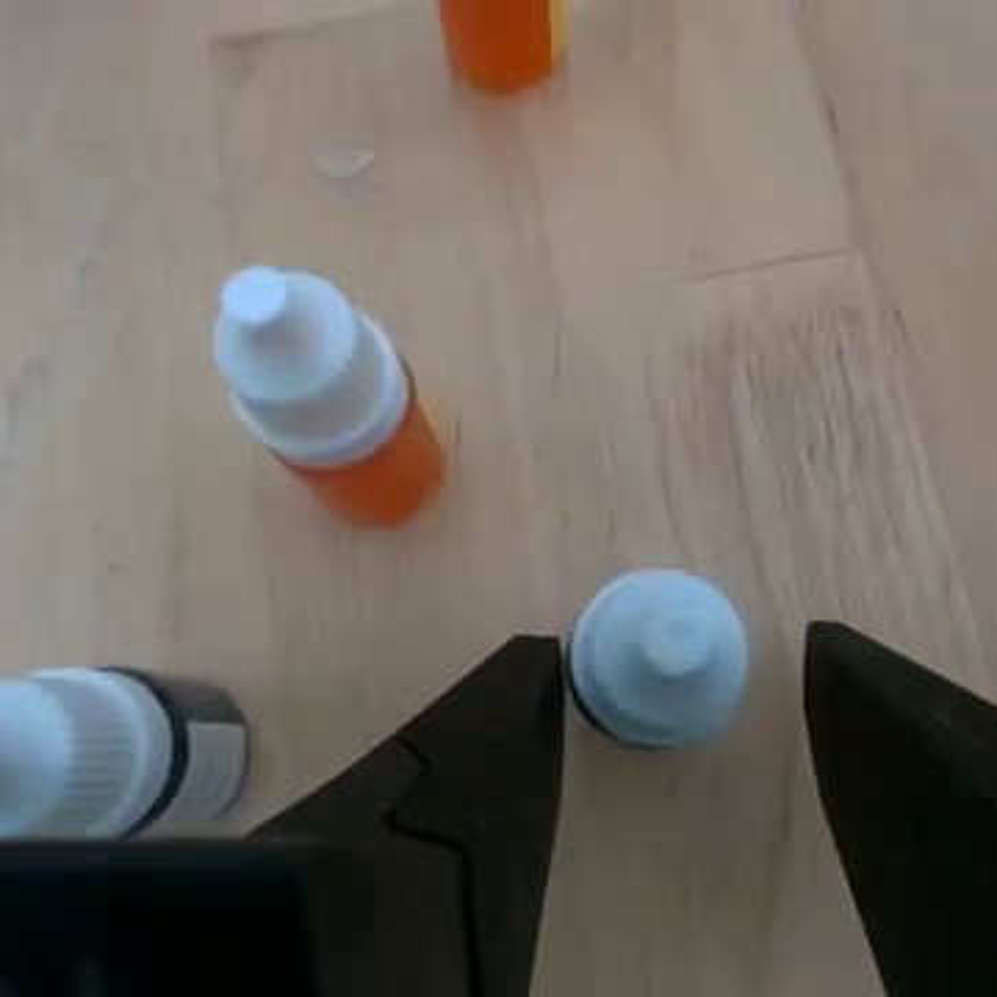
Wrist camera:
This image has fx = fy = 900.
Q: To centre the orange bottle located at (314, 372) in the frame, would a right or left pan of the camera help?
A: left
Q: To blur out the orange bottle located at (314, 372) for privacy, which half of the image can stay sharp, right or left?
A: right
